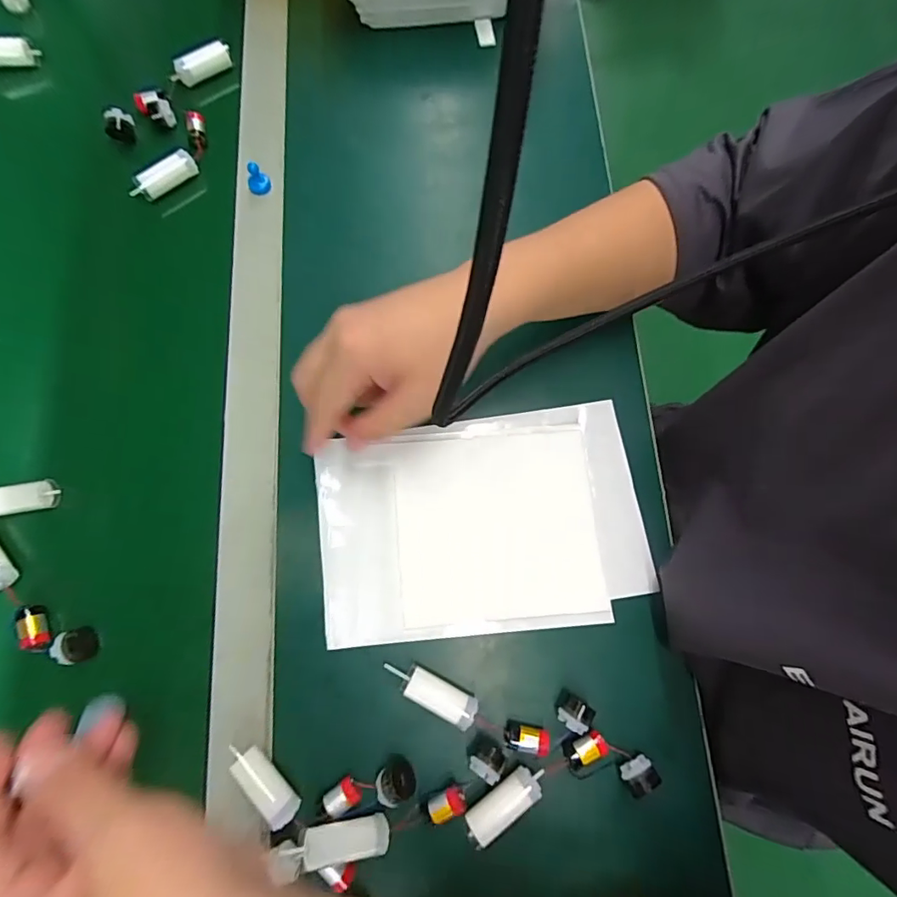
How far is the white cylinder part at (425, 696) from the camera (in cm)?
32.8
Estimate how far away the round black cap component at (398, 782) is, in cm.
30.9
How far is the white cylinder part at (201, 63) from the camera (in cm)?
45.2
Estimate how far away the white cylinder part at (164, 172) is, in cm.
42.1
